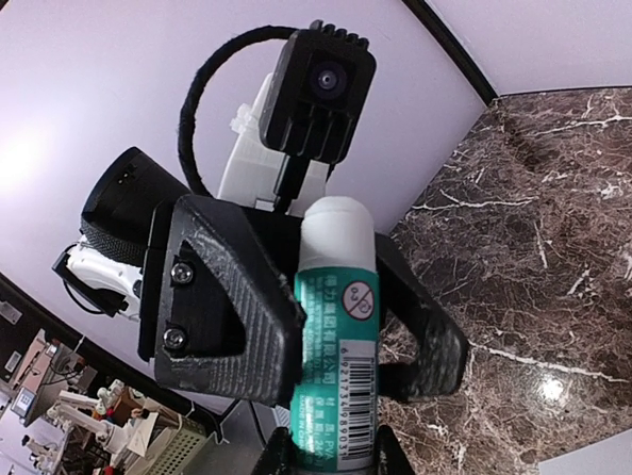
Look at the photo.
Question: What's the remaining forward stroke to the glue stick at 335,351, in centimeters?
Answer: Roughly 0.5 centimeters ahead of the tips.

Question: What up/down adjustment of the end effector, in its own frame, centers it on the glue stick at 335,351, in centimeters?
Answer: Go 3.0 centimeters up.

